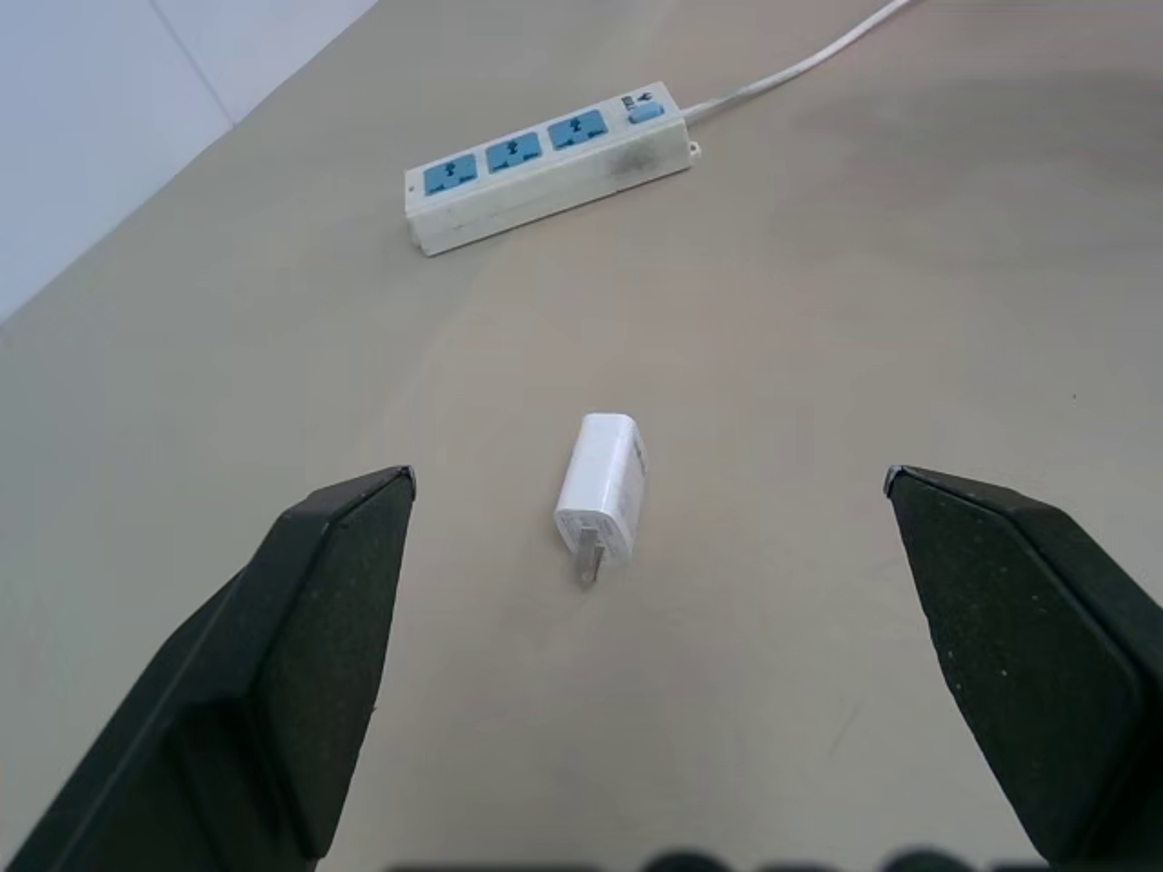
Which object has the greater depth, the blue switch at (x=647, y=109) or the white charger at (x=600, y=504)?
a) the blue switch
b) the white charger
a)
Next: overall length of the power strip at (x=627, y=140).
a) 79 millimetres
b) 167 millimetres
b)
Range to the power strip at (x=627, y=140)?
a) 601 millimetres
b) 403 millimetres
b)
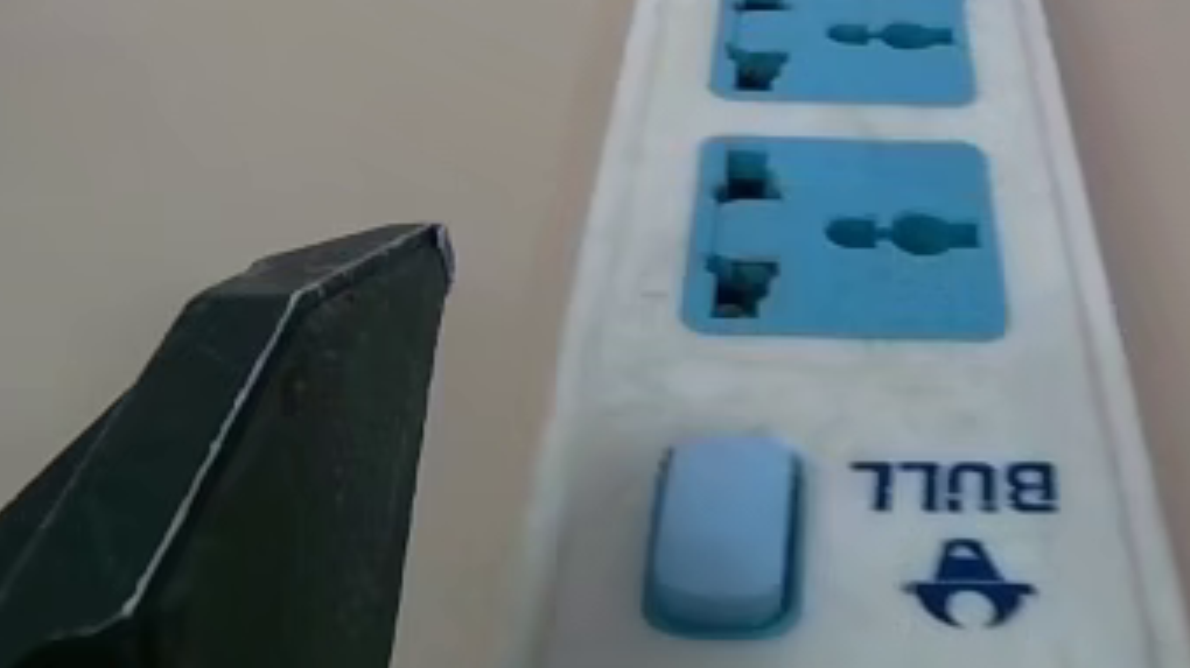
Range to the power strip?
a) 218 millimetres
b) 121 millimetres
b)
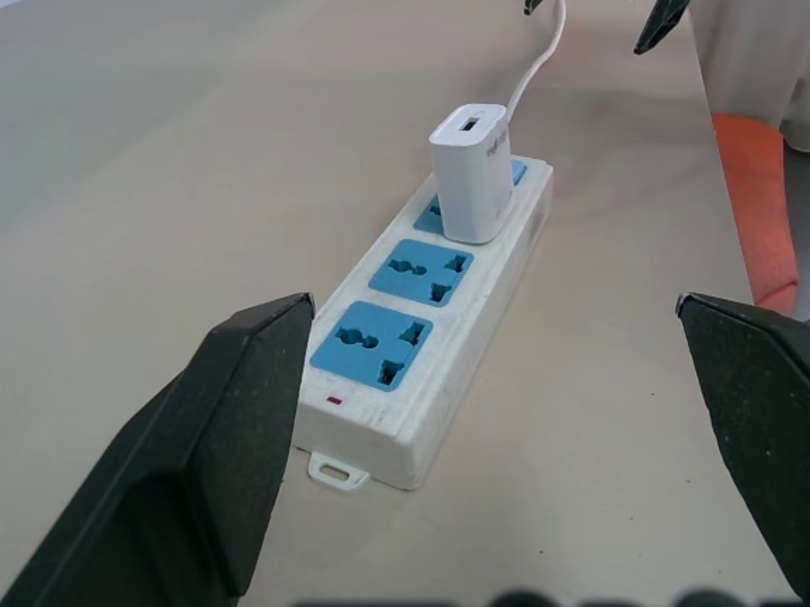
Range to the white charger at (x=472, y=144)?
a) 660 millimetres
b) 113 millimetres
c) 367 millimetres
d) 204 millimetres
d)
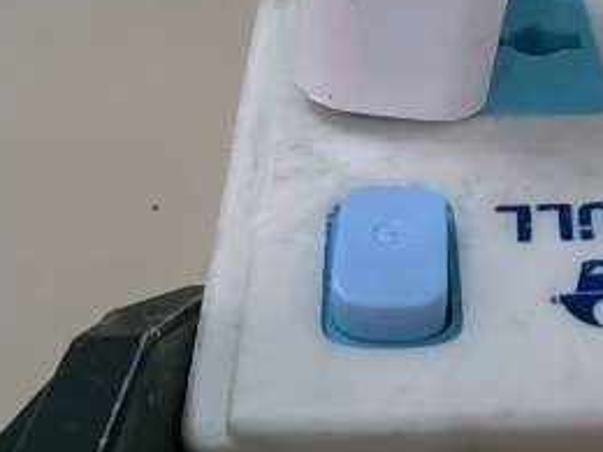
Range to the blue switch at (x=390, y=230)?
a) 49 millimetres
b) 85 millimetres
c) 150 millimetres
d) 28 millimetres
b)
